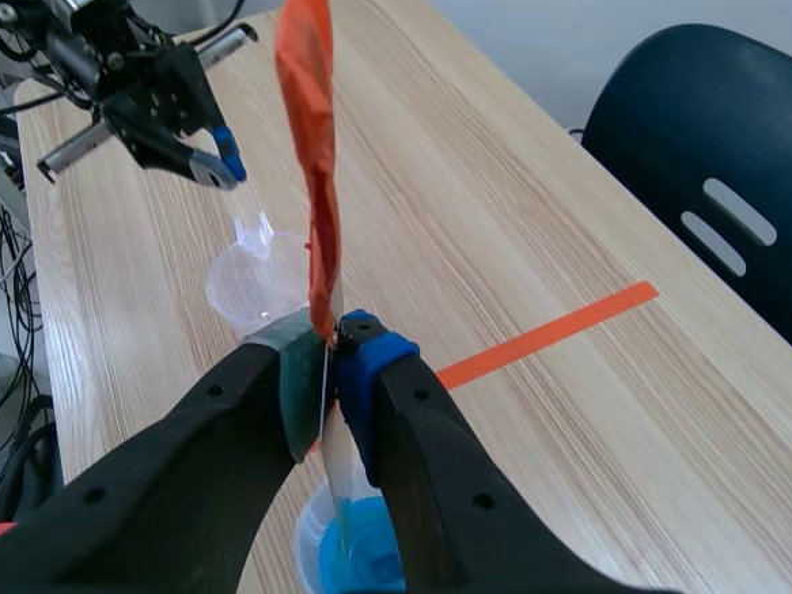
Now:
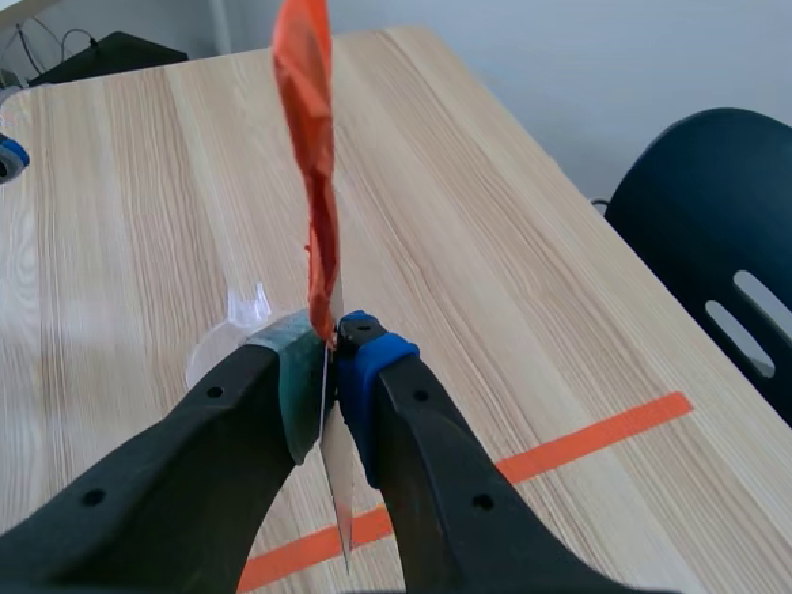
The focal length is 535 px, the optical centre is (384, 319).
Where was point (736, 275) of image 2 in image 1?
[706, 183]
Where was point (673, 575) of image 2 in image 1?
[642, 431]
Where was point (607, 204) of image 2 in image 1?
[583, 132]
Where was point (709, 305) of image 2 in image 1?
[684, 215]
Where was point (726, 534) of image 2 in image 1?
[687, 394]
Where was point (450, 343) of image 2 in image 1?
[437, 258]
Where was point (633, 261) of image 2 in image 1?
[602, 174]
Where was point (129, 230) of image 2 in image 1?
[143, 189]
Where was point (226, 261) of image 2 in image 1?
[232, 207]
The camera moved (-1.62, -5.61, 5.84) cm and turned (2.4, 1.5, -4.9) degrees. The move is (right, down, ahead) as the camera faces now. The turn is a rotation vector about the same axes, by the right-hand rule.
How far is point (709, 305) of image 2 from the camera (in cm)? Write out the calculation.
Match in image 1: (684, 215)
Lens distortion: small
Corrected for the turn = (684, 215) rotated by (-2.4, -1.5, 4.9) degrees = (671, 264)
Parallax in y = 264 - 305 = -41 px
Pixels from centre = 264 - 319 = -55 px
Depth = (focal length · move down - pixels from centre · move ahead) / parallax = (535 · (-5.61) - (-55) · 5.84) / (-41) = (-3001.35 - (-321.2)) / (-41) = -2680.15 / (-41) = 65.4 cm
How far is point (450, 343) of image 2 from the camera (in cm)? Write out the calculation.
Match in image 1: (437, 258)
Lens distortion: small
Corrected for the turn = (437, 258) rotated by (-2.4, -1.5, 4.9) degrees = (427, 285)
Parallax in y = 285 - 343 = -58 px
Pixels from centre = 285 - 319 = -34 px
Depth = (focal length · move down - pixels from centre · move ahead) / parallax = (535 · (-5.61) - (-34) · 5.84) / (-58) = (-3001.35 - (-198.56)) / (-58) = -2802.79 / (-58) = 48.3 cm
